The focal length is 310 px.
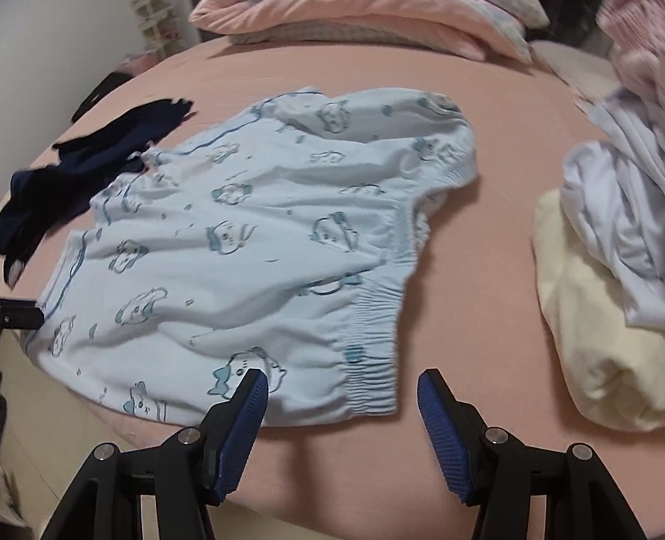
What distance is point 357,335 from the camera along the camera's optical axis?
14.3cm

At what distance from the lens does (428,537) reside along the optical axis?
0.320ft

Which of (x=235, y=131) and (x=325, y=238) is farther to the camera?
(x=235, y=131)

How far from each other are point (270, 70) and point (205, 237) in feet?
1.763

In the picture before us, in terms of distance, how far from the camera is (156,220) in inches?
9.43

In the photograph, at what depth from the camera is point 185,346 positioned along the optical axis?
0.168 m

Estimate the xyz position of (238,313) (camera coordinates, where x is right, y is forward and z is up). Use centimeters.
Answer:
(-5.2, 16.4, -2.3)

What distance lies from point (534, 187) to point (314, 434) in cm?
27.7

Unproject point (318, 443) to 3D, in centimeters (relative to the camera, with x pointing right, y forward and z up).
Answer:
(-0.8, 13.5, -8.5)

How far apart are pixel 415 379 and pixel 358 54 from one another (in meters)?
0.683

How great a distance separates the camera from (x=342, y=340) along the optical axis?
14.4 cm

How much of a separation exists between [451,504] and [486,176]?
26.1 centimetres

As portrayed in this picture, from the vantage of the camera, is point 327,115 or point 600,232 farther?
point 327,115

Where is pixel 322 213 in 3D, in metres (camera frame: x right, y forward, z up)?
(-0.007, 0.206, 0.038)

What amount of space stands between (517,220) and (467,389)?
0.491ft

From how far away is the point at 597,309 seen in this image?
10.6cm

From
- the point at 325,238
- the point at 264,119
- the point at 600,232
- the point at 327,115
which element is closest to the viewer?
the point at 600,232

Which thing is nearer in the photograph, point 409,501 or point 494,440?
point 494,440

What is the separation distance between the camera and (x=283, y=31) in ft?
2.479

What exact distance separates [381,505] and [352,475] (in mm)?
21

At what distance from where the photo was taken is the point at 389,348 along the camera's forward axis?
0.138 meters

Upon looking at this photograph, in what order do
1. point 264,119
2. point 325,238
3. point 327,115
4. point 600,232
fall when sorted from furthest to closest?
point 264,119
point 327,115
point 325,238
point 600,232

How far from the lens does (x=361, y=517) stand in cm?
11.0
